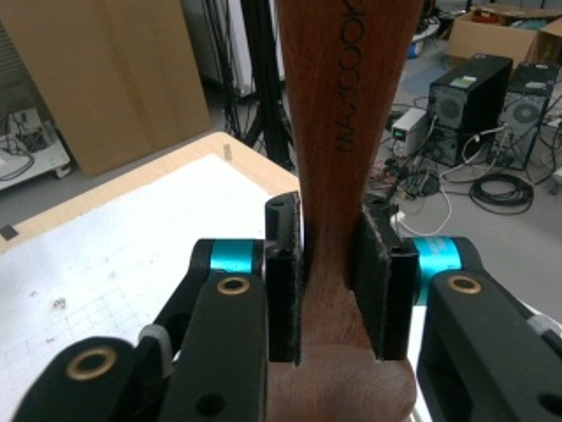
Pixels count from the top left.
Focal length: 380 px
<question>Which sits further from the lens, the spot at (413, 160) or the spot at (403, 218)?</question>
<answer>The spot at (413, 160)</answer>
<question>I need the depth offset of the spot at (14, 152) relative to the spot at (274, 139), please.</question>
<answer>0.47 m</answer>
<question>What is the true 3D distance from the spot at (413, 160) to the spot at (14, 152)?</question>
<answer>2.11 m</answer>
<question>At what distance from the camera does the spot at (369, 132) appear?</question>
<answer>0.07 m</answer>
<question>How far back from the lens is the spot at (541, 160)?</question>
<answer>1.62 m</answer>
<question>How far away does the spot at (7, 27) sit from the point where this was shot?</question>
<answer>1.52 m</answer>
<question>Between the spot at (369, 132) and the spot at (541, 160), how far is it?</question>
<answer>1.92 m</answer>
